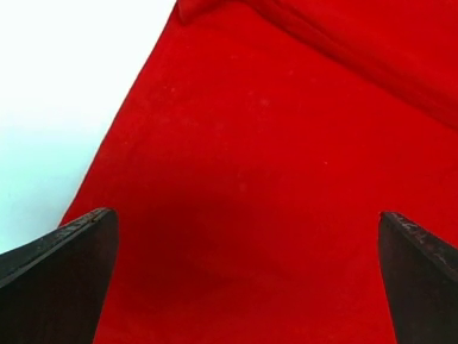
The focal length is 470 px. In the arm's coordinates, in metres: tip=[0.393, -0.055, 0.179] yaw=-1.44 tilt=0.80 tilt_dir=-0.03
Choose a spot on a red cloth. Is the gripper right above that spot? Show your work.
Red cloth: at (346, 69)
Going straight down, the gripper lands at: (213, 169)
Offset right in the image: about 0.089 m
Offset up in the image: about 0.068 m
Image right, in the arm's axes = (cos(yaw), sin(yaw)) = (cos(-1.44), sin(-1.44)) = (0.130, -0.991)
Image up, in the arm's axes = (-sin(yaw), cos(yaw)) = (0.991, 0.130)
Move = offset right * image right + offset up * image up = 0.089 * (0.130, -0.991) + 0.068 * (0.991, 0.130) = (0.079, -0.079) m
Goal = tip + move = (0.393, -0.055) + (0.079, -0.079) = (0.472, -0.134) m
Distance to move = sqrt(0.079^2 + (-0.079)^2) = 0.112 m
Lined up (within 0.02 m)? 0.112 >= 0.02, so no
